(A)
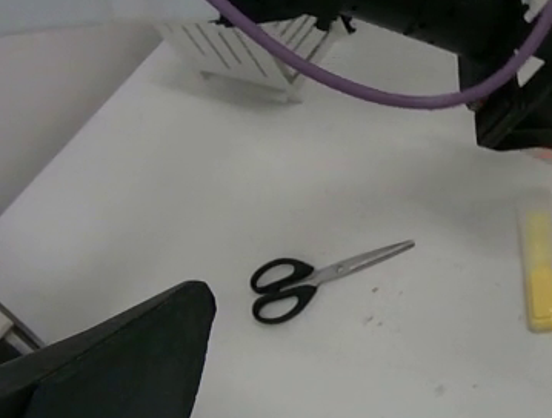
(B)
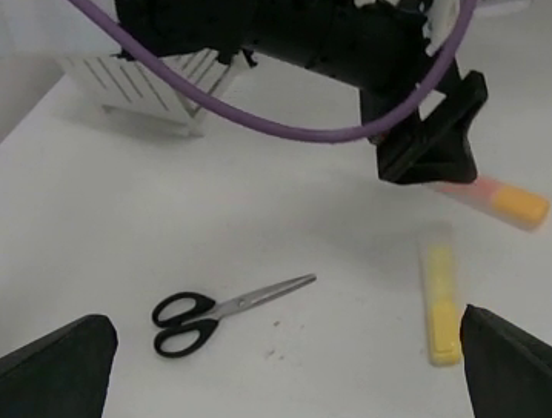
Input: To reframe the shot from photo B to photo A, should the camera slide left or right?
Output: left
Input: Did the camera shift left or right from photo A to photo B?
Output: right
